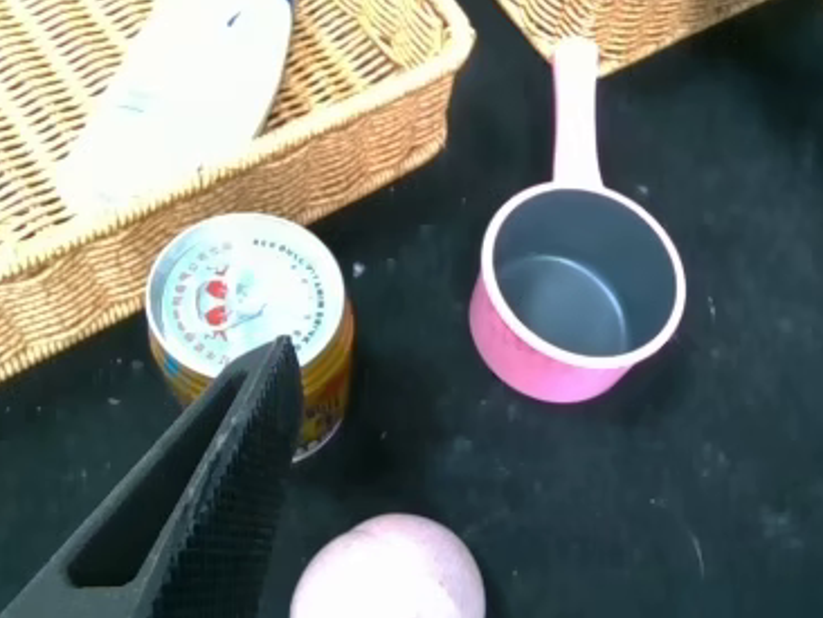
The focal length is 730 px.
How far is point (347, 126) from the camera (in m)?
0.297
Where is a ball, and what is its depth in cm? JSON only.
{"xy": [385, 610], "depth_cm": 24.0}
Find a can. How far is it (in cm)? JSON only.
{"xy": [246, 277], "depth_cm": 23.3}
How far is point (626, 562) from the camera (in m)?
0.315
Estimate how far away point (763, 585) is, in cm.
32.5
